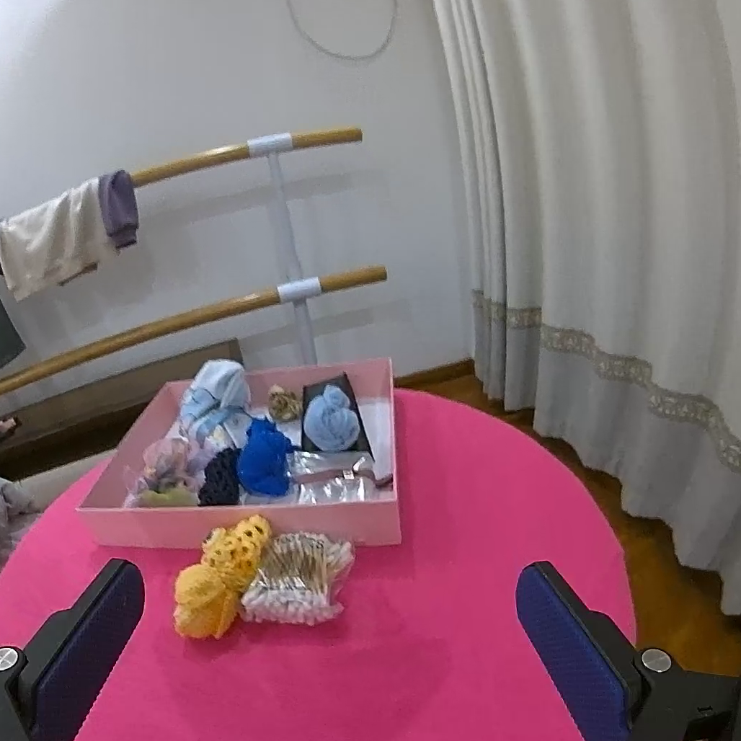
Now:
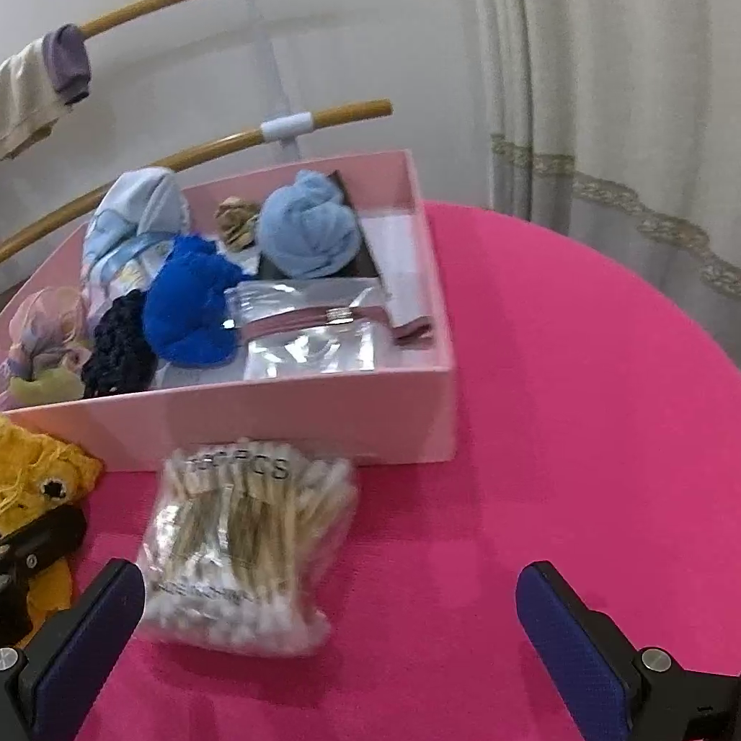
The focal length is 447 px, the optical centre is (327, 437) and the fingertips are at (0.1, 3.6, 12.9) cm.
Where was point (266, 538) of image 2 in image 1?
[314, 572]
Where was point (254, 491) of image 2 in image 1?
[308, 552]
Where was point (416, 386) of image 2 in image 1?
[385, 508]
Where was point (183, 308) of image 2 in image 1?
[262, 463]
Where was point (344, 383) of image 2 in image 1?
[349, 507]
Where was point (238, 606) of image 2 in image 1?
[304, 595]
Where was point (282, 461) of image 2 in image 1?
[321, 540]
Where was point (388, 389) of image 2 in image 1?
[371, 510]
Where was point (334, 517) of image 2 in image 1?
[343, 566]
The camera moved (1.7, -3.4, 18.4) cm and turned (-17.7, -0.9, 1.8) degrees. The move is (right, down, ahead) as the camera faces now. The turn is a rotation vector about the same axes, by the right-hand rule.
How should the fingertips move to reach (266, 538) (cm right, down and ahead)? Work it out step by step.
In image 1: (314, 572)
Lens distortion: too large to triangulate
Depth by eye ≈ 13.5 cm
Right of the camera = (x - centre x) · depth / focal length = (266 - 327) · 13.5 / 447 = -1.8 cm
Down from the camera = (y - centre y) · depth / focal length = (538 - 437) · 13.5 / 447 = 3.1 cm
From the fingertips = (right, down, depth) - fingertips = (-1.8, 3.1, 13.5) - (0.1, 3.6, 12.9) = (-1.9, -0.5, 0.6) cm
Would the fingertips close on that exact spot? maybe
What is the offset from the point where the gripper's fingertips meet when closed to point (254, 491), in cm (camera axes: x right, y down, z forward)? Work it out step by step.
In image 1: (308, 552)
Lens distortion: small
With the camera's turn undone = (308, 552) rotated by (17.7, 0.9, -1.8) degrees = (317, 412)
Disparity in y = 412 - 491 = -79 px
Pixels from centre = 412 - 437 = -25 px
Depth = (focal length · move down - pixels from centre · move ahead) / disparity = (447 · (-3.4) - (-25) · 18.4) / (-79) = (-1519.8 - (-460)) / (-79) = -1059.8 / (-79) = 13.4 cm
Right of the camera = (x - centre x) · depth / focal length = (254 - 327) · 13.4 / 447 = -2.2 cm
Down from the camera = (y - centre y) · depth / focal length = (491 - 437) · 13.4 / 447 = 1.6 cm
From the fingertips = (right, down, depth) - fingertips = (-2.2, 1.6, 13.4) - (0.1, 3.6, 12.9) = (-2.3, -2.0, 0.5) cm
Would the fingertips close on that exact spot? no
